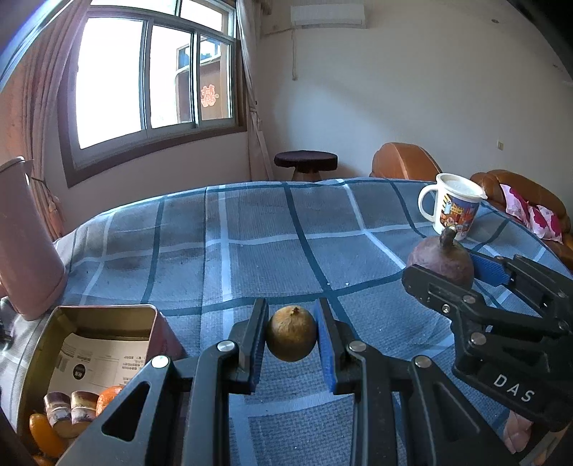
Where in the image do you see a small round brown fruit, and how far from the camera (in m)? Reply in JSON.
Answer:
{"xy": [291, 338], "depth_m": 0.095}

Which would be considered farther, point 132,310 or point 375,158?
point 375,158

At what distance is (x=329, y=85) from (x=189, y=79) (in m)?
1.412

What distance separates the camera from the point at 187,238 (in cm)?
28.2

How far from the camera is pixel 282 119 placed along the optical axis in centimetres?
219.0

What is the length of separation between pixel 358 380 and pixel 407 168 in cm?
130.0

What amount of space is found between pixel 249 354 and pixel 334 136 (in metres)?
2.472

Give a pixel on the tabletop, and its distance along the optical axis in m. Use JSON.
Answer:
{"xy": [272, 229], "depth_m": 0.301}

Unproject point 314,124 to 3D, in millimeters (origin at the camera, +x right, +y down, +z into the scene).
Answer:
(287, -1339, 2140)

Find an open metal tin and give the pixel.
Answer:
(104, 315)

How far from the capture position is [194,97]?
1322 mm

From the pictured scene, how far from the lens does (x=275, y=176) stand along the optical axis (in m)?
2.442

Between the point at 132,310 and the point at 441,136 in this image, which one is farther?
the point at 441,136

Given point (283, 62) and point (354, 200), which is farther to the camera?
point (283, 62)

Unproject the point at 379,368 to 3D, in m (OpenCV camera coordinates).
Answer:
(0.032, 0.042, 0.063)

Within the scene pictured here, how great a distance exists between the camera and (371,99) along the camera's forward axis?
1797 mm

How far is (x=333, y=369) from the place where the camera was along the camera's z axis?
0.230 ft

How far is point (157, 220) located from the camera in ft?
0.952

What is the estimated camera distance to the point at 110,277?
0.228 m

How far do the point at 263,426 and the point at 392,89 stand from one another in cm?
257.7
